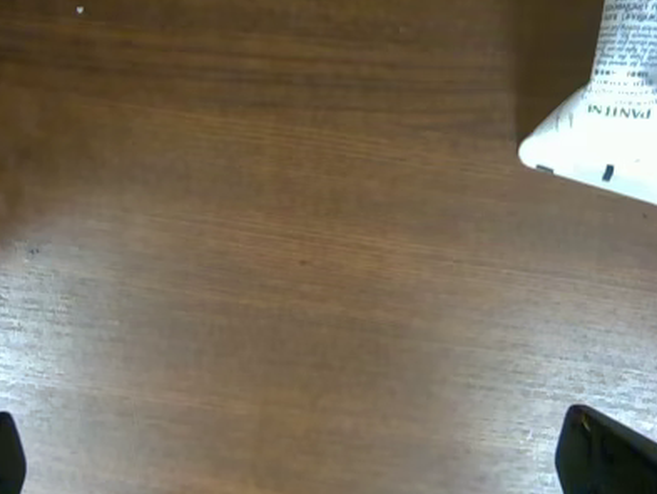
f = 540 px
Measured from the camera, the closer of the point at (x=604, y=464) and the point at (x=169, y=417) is the point at (x=604, y=464).
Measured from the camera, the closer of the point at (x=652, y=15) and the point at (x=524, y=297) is the point at (x=652, y=15).
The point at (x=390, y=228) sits 27.3 centimetres from the camera.
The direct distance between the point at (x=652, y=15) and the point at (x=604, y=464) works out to 17.2 centimetres.
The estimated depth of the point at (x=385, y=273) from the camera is 28.1 centimetres.
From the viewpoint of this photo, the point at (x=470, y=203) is 26.8 centimetres away.
